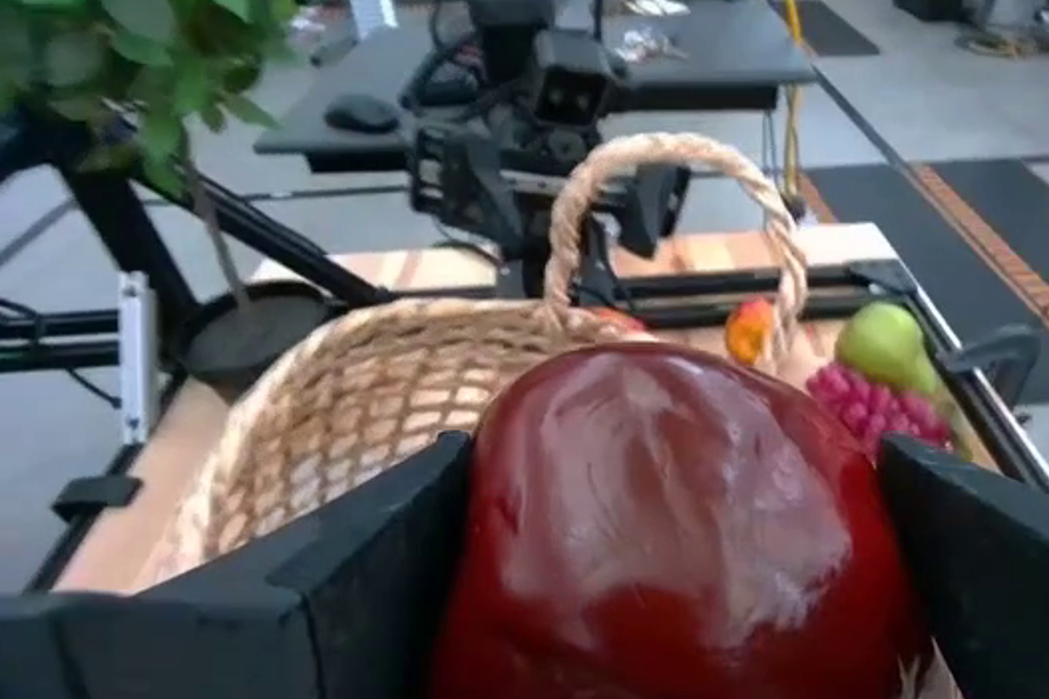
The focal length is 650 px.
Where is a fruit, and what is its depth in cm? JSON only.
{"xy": [681, 572], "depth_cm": 7.5}
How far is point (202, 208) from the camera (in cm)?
46.7
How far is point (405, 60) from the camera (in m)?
1.145
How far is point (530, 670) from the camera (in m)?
0.073
